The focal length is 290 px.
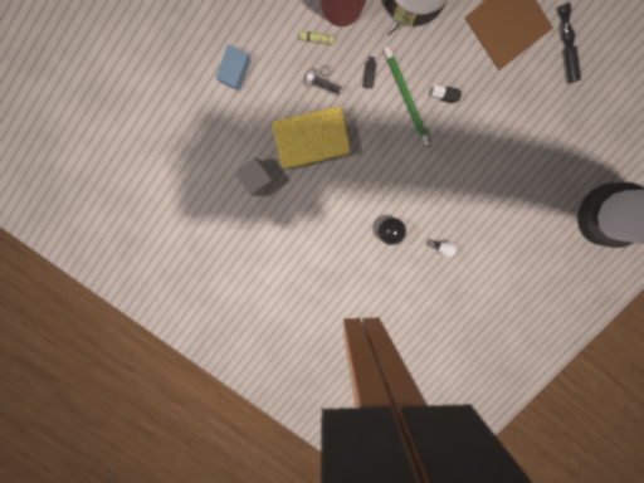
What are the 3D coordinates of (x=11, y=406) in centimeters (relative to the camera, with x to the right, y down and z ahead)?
(-159.5, 85.1, 149.3)

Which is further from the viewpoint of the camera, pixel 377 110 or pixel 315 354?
pixel 315 354

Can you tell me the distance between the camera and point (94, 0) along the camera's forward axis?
37.6 cm

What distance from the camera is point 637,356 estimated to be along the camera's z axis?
142.0 centimetres

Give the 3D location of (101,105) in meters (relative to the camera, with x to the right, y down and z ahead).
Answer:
(-0.301, -0.186, 0.395)

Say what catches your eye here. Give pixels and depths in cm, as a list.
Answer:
- bulb [444,248]: 40.2 cm
- bolt [321,82]: 37.4 cm
- ball [391,230]: 37.9 cm
- plug [370,73]: 37.9 cm
- sponge [311,137]: 37.5 cm
- pen [405,93]: 38.1 cm

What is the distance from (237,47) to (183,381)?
1.56 m

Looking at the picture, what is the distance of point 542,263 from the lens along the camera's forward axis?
423 millimetres

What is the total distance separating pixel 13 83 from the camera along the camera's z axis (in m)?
0.39

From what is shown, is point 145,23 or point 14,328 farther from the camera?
point 14,328

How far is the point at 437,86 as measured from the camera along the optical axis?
1.240 ft

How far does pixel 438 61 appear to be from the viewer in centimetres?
38.3

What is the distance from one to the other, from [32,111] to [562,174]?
2.418 feet

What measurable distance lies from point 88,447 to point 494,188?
2178 mm

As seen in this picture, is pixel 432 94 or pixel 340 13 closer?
pixel 340 13

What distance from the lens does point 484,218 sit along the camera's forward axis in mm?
414

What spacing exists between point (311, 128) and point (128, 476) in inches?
82.32

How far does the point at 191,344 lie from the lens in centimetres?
44.8
